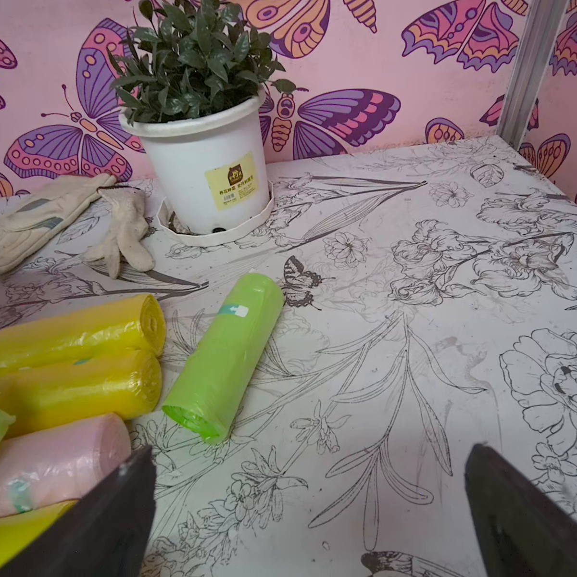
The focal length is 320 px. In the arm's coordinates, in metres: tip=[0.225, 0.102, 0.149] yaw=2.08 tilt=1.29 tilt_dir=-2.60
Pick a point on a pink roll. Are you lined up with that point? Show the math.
Pink roll: at (45, 467)
Where the gripper would land if lowered straight down: (339, 566)
Error right in the picture ~ -0.180 m
Error up in the picture ~ 0.040 m
Picture right, in the arm's axes = (cos(yaw), sin(yaw)) = (cos(2.08), sin(2.08)) = (-0.487, 0.873)
Picture up, in the arm's axes = (-sin(yaw), cos(yaw)) = (-0.873, -0.487)
Move = error right * picture right + error up * picture up = -0.180 * (-0.487, 0.873) + 0.040 * (-0.873, -0.487) = (0.053, -0.177) m
Target = tip + move = (0.225, 0.102) + (0.053, -0.177) = (0.278, -0.075) m
Distance to move = sqrt(0.053**2 + (-0.177)**2) = 0.185 m
Lined up (within 0.02 m)? 0.185 >= 0.02, so no
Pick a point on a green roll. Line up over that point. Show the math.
Green roll: at (202, 401)
Where the gripper would land if lowered straight down: (339, 566)
Error right in the picture ~ -0.087 m
Error up in the picture ~ 0.077 m
Picture right, in the arm's axes = (cos(yaw), sin(yaw)) = (cos(2.08), sin(2.08)) = (-0.487, 0.873)
Picture up, in the arm's axes = (-sin(yaw), cos(yaw)) = (-0.873, -0.487)
Move = error right * picture right + error up * picture up = -0.087 * (-0.487, 0.873) + 0.077 * (-0.873, -0.487) = (-0.025, -0.113) m
Target = tip + move = (0.225, 0.102) + (-0.025, -0.113) = (0.200, -0.011) m
Distance to move = sqrt((-0.025)**2 + (-0.113)**2) = 0.116 m
Already lined up (within 0.02 m)? 0.116 >= 0.02, so no
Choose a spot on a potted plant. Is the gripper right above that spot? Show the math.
Potted plant: at (195, 67)
Where the gripper would land if lowered straight down: (339, 566)
Error right in the picture ~ -0.106 m
Error up in the picture ~ 0.316 m
Picture right, in the arm's axes = (cos(yaw), sin(yaw)) = (cos(2.08), sin(2.08)) = (-0.487, 0.873)
Picture up, in the arm's axes = (-sin(yaw), cos(yaw)) = (-0.873, -0.487)
Move = error right * picture right + error up * picture up = -0.106 * (-0.487, 0.873) + 0.316 * (-0.873, -0.487) = (-0.224, -0.246) m
Target = tip + move = (0.225, 0.102) + (-0.224, -0.246) = (0.001, -0.144) m
Distance to move = sqrt((-0.224)**2 + (-0.246)**2) = 0.333 m
Lined up (within 0.02 m)? 0.333 >= 0.02, so no
